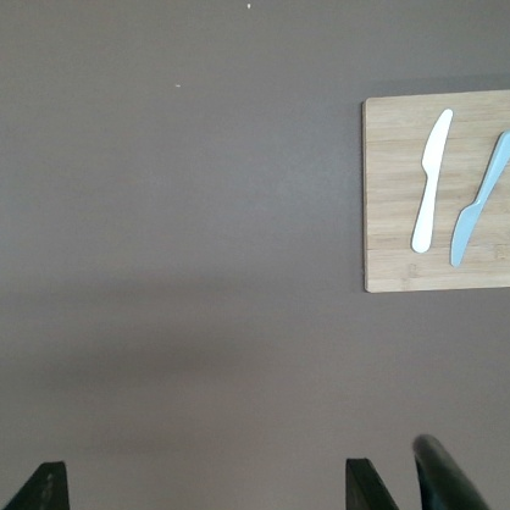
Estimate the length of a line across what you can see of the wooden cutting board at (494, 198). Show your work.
True size ≈ 23.6 cm
Edges: (490, 92), (499, 286)
Apparent size = √((499 - 490)² + (286 - 92)²) = 194 px
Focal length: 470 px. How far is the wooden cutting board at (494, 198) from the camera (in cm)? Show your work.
Distance = focal length · true size / apparent size = 470 · 23.6 / 194 = 57.2 cm
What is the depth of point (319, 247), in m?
0.611
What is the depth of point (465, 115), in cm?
56.5
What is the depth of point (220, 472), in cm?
66.1
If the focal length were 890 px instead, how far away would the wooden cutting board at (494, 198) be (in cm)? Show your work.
Distance = focal length · true size / apparent size = 890 · 23.6 / 194 = 108.3 cm
